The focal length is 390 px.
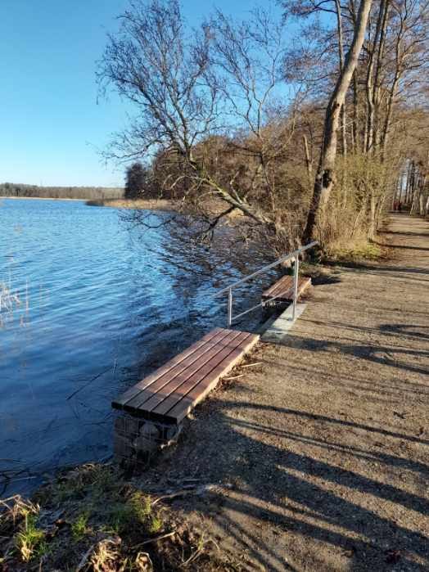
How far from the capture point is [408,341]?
5422 mm

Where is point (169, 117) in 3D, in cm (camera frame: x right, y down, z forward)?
(-124, -468, 1095)

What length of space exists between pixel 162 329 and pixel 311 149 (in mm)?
9839

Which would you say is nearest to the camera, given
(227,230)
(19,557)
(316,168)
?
(19,557)

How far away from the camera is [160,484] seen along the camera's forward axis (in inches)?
113

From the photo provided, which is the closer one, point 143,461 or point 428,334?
point 143,461

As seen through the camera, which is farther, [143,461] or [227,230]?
[227,230]

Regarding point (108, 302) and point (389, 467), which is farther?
point (108, 302)

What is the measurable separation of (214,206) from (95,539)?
11.1 metres

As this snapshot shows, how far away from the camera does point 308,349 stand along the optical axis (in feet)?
16.8

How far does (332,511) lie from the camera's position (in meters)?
2.53

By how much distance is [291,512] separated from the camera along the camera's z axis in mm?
2521

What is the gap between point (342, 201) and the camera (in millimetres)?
12250

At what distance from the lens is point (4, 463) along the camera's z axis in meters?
4.18

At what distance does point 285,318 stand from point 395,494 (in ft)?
12.5

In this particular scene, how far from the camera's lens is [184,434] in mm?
3385

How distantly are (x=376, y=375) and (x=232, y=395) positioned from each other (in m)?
1.70

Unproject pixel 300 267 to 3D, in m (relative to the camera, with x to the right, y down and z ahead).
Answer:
(2.36, -0.52, 10.79)

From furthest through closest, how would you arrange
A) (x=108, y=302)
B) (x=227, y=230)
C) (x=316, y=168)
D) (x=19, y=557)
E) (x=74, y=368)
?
(x=227, y=230) → (x=316, y=168) → (x=108, y=302) → (x=74, y=368) → (x=19, y=557)

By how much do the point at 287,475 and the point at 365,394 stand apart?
1.58m

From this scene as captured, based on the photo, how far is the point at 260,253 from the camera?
17547 millimetres

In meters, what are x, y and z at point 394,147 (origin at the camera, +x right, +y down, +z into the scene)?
(8.05, -6.20, 17.67)

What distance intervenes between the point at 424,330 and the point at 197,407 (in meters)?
3.91
